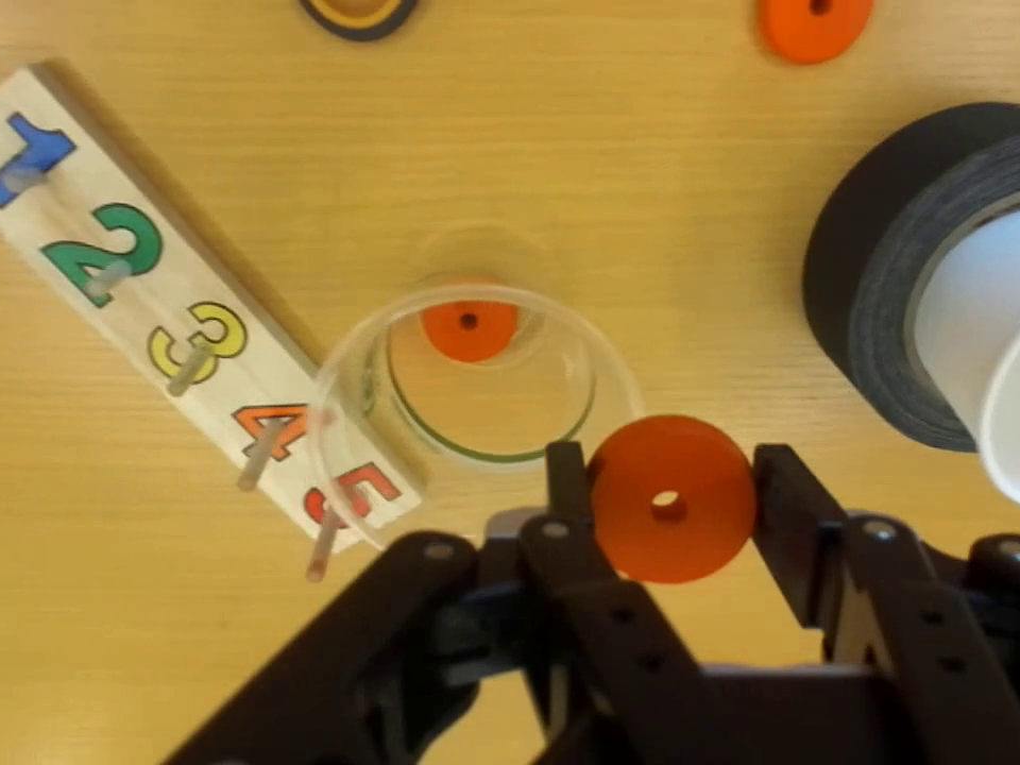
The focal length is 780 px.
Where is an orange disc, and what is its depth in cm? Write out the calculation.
Pixel: (670, 542)
Edge pixels: (662, 414), (684, 583)
Size in pixels = √((684 − 662)² + (583 − 414)²) = 170 px
Actual size ≈ 3.6 cm
Distance from the camera = focal length × actual size / size in pixels = 780 × 3.6 / 170 = 16.5 cm
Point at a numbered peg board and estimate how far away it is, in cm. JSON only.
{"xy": [103, 250], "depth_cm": 28.5}
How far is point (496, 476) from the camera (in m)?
0.353
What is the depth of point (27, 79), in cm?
25.7
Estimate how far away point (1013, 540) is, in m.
0.119
